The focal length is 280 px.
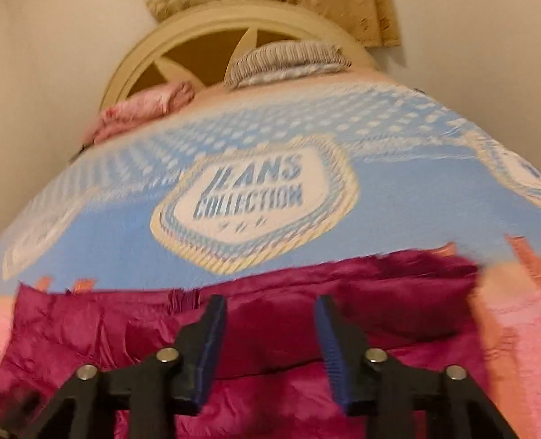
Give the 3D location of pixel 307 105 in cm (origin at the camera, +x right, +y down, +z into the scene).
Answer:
(10.7, -33.5, 76.0)

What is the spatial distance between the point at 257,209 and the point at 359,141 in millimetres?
256

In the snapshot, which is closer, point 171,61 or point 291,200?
point 291,200

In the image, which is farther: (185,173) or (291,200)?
(185,173)

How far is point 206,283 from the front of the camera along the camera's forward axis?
29.4 cm

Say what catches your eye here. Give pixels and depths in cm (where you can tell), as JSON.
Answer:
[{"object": "magenta garment", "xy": [311, 411]}, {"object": "bed", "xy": [122, 244], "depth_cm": 38.7}]

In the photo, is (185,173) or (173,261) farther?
(185,173)

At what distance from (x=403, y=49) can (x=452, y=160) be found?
56.43 inches

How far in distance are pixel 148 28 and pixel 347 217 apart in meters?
1.749

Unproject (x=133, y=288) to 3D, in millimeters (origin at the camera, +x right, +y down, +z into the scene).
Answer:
(-168, 83, 303)

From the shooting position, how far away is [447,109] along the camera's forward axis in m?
0.588

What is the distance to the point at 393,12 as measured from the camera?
1.151 m

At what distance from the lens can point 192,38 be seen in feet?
4.291

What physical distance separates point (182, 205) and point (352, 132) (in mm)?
363

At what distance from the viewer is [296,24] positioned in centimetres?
125.4

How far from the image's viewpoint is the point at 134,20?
1250mm

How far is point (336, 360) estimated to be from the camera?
7.4 centimetres

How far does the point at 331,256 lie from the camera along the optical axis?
288 millimetres
